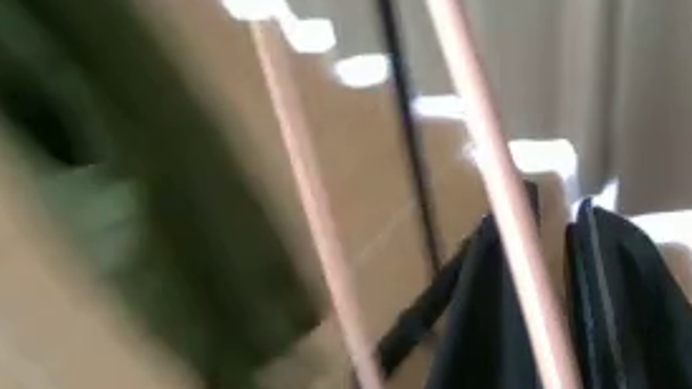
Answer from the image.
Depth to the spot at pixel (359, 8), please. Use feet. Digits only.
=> 4.1
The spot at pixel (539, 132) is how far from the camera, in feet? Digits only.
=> 3.7
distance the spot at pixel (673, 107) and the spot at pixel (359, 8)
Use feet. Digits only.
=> 1.7
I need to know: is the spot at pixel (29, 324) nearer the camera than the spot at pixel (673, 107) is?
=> no
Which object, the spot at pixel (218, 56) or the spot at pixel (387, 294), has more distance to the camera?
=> spot at pixel (218, 56)
